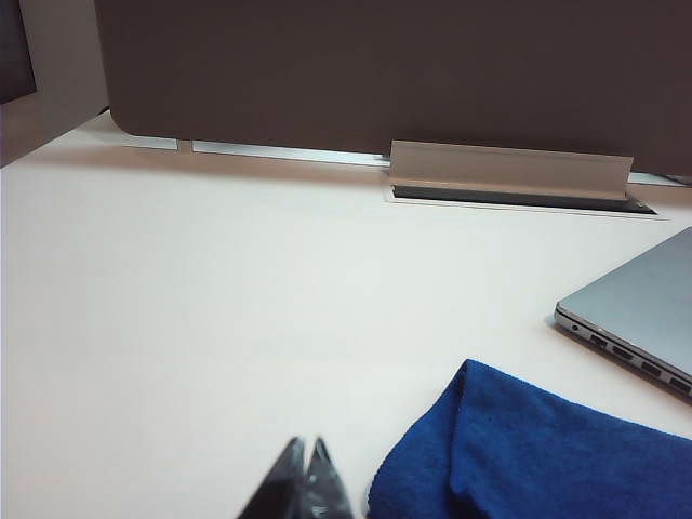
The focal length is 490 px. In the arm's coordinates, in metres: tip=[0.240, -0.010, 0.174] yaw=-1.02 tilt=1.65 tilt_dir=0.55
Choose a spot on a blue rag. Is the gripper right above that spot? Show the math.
Blue rag: pixel (503, 449)
Where the gripper would land: below the picture
Gap right in the picture: about 0.101 m
Gap up in the picture: about 0.144 m
Picture right, in the arm's axes = (cos(yaw), sin(yaw)) = (cos(-1.02), sin(-1.02)) = (0.523, -0.852)
Picture up, in the arm's axes = (-sin(yaw), cos(yaw)) = (0.852, 0.523)
Move = gap right * picture right + gap up * picture up = 0.101 * (0.523, -0.852) + 0.144 * (0.852, 0.523) = (0.176, -0.011) m
New position = tip + move = (0.240, -0.010) + (0.176, -0.011) = (0.416, -0.021) m
Distance to move = sqrt(0.176^2 + (-0.011)^2) = 0.176 m
Lined up (within 0.02 m)? 0.176 >= 0.02, so no
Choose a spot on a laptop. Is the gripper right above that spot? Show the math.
Laptop: pixel (633, 313)
Where the gripper would land: below the picture
Gap right in the picture: about 0.250 m
Gap up in the picture: about 0.294 m
Picture right, in the arm's axes = (cos(yaw), sin(yaw)) = (cos(-1.02), sin(-1.02)) = (0.523, -0.852)
Picture up, in the arm's axes = (-sin(yaw), cos(yaw)) = (0.852, 0.523)
Move = gap right * picture right + gap up * picture up = 0.250 * (0.523, -0.852) + 0.294 * (0.852, 0.523) = (0.381, -0.059) m
New position = tip + move = (0.240, -0.010) + (0.381, -0.059) = (0.621, -0.069) m
Distance to move = sqrt(0.381^2 + (-0.059)^2) = 0.386 m
Lined up (within 0.02 m)? 0.386 >= 0.02, so no
